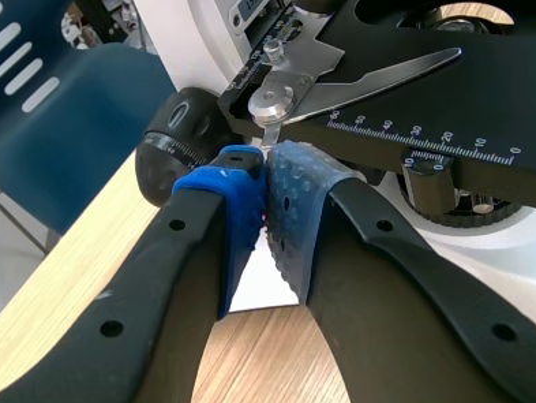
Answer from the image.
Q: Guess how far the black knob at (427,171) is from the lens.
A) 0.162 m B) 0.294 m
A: A
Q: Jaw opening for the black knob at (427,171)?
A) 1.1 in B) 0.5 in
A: B
